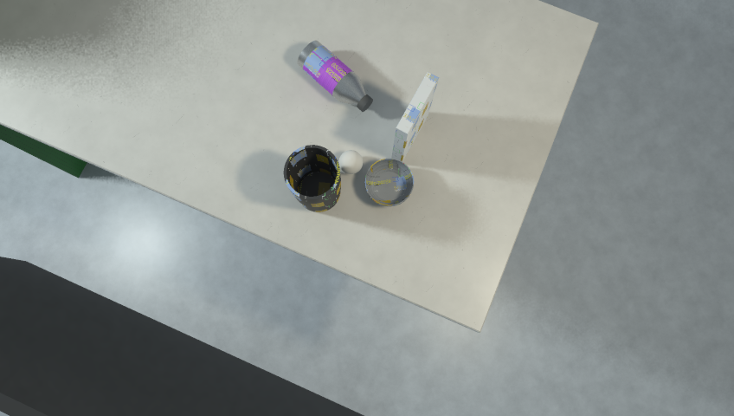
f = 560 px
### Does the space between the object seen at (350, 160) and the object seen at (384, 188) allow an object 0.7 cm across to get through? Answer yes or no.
yes

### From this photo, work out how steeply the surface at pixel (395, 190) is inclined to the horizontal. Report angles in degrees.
0

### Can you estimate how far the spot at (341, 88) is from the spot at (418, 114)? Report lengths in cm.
19.2

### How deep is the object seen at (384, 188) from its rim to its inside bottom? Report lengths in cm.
3.2

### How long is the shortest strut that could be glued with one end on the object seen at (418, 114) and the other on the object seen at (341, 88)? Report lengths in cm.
7.8

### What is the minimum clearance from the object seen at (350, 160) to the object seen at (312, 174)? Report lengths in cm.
1.3

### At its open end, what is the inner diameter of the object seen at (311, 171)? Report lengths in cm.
8.0

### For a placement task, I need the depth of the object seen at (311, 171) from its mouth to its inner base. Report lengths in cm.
12.7

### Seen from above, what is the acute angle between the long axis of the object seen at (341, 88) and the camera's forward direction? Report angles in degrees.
47

